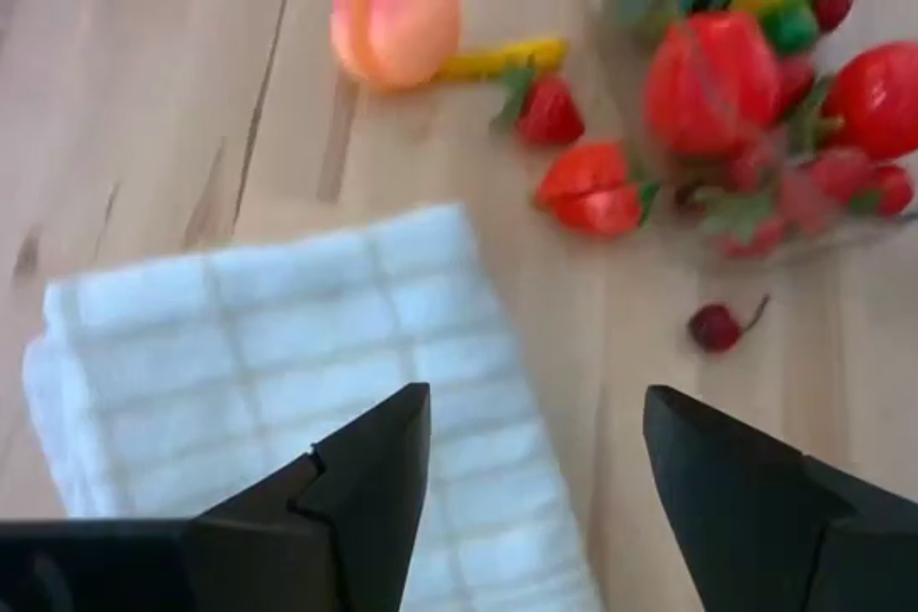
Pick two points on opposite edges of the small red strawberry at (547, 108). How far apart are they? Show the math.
Real size ~ 3.4 cm
Endpoints: (508, 101), (579, 115)
Size in the image = sqrt((579 - 508)**2 + (115 - 101)**2) = 72 px
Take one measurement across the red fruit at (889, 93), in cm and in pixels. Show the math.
Real size ~ 5.2 cm
Endpoints: (868, 51), (917, 148)
Size in the image = sqrt((917 - 868)**2 + (148 - 51)**2) = 109 px
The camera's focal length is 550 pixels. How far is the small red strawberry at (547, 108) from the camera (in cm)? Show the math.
Distance from the camera = focal length * real size / size in the image = 550 * 3.4 / 72 = 26.0 cm
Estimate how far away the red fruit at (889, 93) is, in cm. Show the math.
Distance from the camera = focal length * real size / size in the image = 550 * 5.2 / 109 = 26.2 cm
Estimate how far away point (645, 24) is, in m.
0.287
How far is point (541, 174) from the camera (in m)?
0.273
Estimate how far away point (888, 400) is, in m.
0.268
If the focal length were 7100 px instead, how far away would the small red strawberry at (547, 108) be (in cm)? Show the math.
Distance from the camera = focal length * real size / size in the image = 7100 * 3.4 / 72 = 335.3 cm
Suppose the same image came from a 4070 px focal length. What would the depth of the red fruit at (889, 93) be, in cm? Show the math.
Distance from the camera = focal length * real size / size in the image = 4070 * 5.2 / 109 = 194.2 cm
